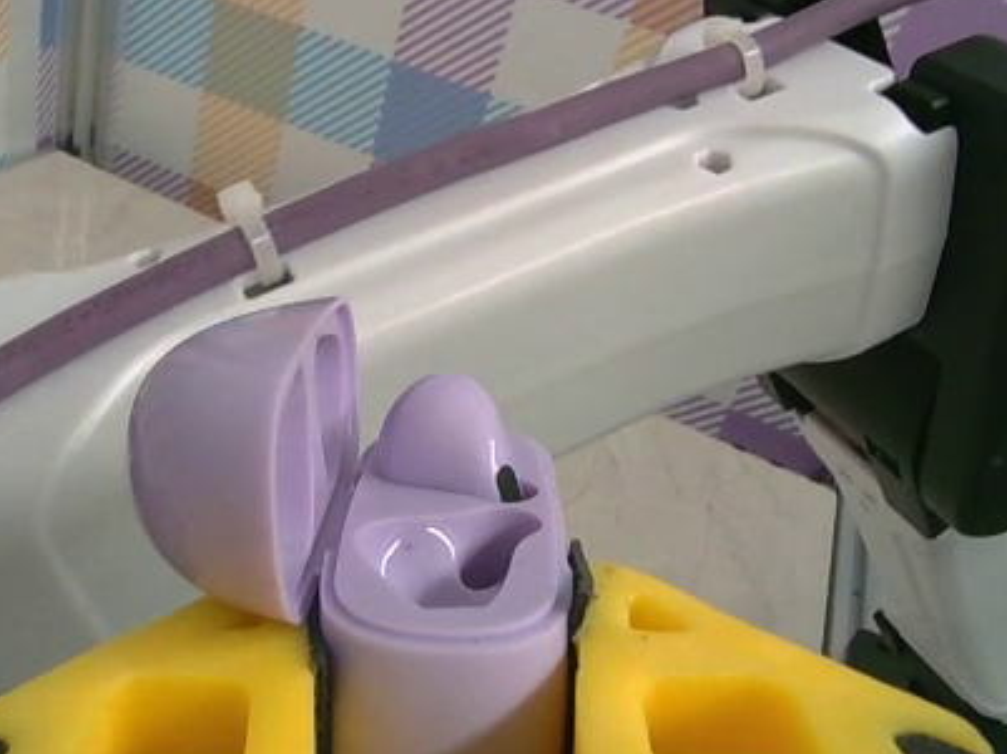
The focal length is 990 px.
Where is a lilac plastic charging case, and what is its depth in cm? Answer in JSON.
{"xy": [440, 579], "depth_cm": 8.0}
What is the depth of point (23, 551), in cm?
13.1
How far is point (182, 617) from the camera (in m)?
0.074
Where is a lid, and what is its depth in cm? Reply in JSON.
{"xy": [244, 415], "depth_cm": 7.0}
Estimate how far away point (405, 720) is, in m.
0.069
